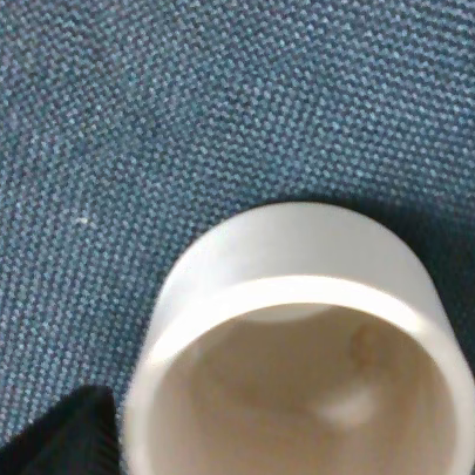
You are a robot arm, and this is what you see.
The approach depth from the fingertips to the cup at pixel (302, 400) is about 1.9 cm.
